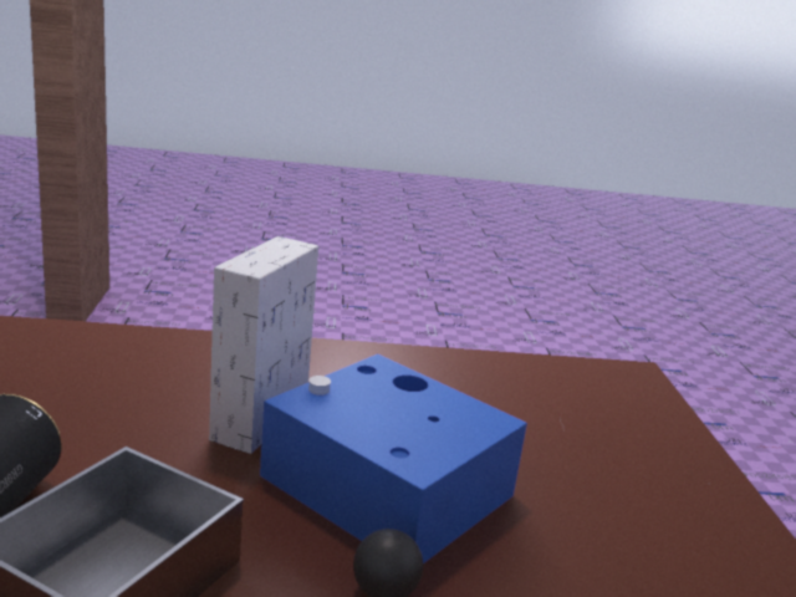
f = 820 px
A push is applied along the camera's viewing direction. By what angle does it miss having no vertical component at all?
~21°

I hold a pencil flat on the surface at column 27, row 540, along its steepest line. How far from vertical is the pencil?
~0°

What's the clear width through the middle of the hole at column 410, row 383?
~0.028 m

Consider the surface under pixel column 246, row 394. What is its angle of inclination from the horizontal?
~90°

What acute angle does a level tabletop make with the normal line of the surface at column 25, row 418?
~56°

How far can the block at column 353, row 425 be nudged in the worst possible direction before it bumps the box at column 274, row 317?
~0.026 m

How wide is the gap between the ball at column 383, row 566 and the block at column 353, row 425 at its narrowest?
~0.006 m

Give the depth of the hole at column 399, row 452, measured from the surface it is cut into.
~0.003 m

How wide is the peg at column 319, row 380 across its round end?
~0.016 m

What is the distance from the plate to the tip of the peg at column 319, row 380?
~0.008 m

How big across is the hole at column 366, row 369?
~0.016 m

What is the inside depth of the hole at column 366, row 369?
~0.005 m

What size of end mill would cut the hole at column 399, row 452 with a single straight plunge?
~0.013 m

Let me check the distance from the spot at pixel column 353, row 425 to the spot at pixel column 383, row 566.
~0.113 m

